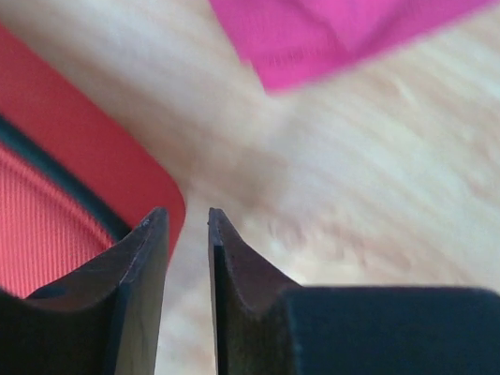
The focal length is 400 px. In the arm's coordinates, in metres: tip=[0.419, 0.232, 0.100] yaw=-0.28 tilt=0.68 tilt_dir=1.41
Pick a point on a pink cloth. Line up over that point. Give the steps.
Pink cloth: pixel (321, 2)
Spot straight below the gripper: (206, 172)
Offset right in the image ~ 0.053 m
Offset up in the image ~ 0.083 m
Image right, in the arm's axes = (cos(yaw), sin(yaw)) = (cos(-0.28), sin(-0.28)) = (0.961, -0.276)
Image up, in the arm's axes = (-sin(yaw), cos(yaw)) = (0.276, 0.961)
Move = offset right * image right + offset up * image up = 0.053 * (0.961, -0.276) + 0.083 * (0.276, 0.961) = (0.074, 0.065) m
New position = tip + move = (0.419, 0.232) + (0.074, 0.065) = (0.493, 0.297) m
Distance to move = sqrt(0.074**2 + 0.065**2) = 0.098 m
Lined up before moving (within 0.02 m)? 0.098 >= 0.02, so no
